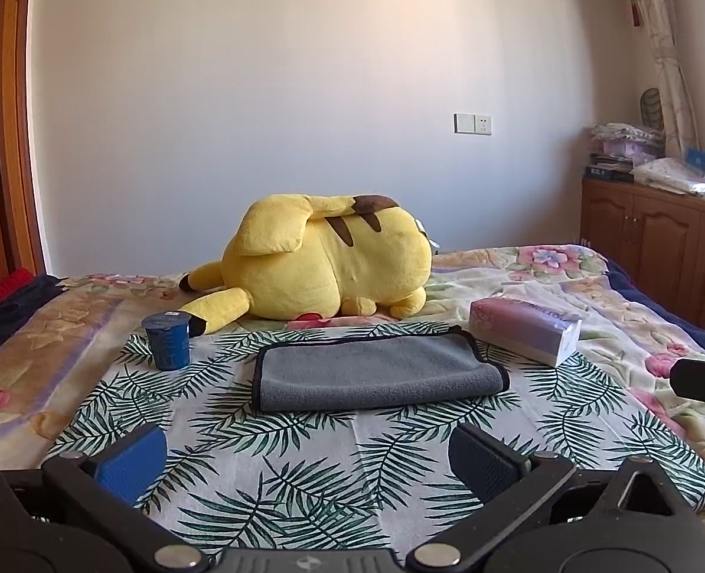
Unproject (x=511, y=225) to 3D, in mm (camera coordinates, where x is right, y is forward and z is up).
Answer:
(712, 1876, 279)

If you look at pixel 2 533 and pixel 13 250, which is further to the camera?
pixel 13 250

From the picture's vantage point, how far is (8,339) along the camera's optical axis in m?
0.565

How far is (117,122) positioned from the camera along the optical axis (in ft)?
5.097

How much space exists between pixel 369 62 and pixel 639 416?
162.2 cm

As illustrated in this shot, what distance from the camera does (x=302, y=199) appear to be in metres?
0.780

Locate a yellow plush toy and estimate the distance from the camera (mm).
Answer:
[330, 265], 770 mm

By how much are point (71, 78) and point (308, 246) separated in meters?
1.566

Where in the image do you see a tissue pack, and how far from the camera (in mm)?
[525, 328], 572 mm

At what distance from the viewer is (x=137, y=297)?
2.788ft

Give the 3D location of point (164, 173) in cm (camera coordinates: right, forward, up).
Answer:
(-75.8, 164.9, 47.9)

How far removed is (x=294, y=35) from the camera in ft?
5.130

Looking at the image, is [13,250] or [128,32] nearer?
[13,250]

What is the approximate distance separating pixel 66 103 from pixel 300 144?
1055mm

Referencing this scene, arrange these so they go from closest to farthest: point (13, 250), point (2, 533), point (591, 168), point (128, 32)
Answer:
1. point (2, 533)
2. point (13, 250)
3. point (128, 32)
4. point (591, 168)

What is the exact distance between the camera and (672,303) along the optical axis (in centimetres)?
130.2

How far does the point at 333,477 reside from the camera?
13.88 inches

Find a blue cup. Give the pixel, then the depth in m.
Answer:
(168, 339), 0.526 m

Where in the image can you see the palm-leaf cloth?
(307, 484)

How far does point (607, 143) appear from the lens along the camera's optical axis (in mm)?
1648

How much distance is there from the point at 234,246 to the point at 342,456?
444mm
